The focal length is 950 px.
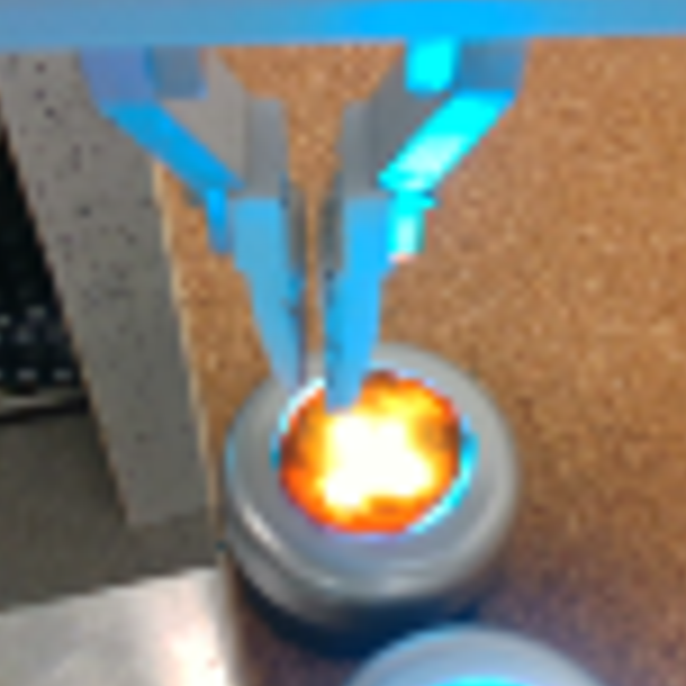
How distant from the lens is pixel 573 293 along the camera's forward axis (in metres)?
0.29

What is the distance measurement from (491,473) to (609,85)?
0.664ft

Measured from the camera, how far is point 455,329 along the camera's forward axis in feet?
0.92

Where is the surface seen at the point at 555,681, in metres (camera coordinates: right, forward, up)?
(0.040, 0.180, -0.064)

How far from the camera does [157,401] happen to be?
4.385 feet

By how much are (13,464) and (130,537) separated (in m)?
0.27

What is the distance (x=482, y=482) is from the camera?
0.676ft

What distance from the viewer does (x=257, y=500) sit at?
20.4 cm

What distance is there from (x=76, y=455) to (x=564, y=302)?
147.6cm

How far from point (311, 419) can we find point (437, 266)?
0.335 ft

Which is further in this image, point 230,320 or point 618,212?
point 618,212

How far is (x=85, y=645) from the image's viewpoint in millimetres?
659

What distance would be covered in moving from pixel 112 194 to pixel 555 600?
932 millimetres

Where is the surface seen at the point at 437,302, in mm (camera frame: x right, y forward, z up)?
(29, 288, 12)

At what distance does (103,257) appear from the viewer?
113.6 centimetres

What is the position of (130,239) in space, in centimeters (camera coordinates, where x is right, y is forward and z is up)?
(-25.2, 112.9, 12.4)

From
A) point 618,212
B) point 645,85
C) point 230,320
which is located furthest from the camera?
point 645,85

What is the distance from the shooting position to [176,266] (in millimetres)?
296

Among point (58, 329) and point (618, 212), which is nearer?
point (618, 212)

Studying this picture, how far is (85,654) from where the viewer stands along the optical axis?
655 mm

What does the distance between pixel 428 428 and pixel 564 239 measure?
0.400 feet

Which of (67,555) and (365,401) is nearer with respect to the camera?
(365,401)

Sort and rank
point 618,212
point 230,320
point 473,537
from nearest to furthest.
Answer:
1. point 473,537
2. point 230,320
3. point 618,212
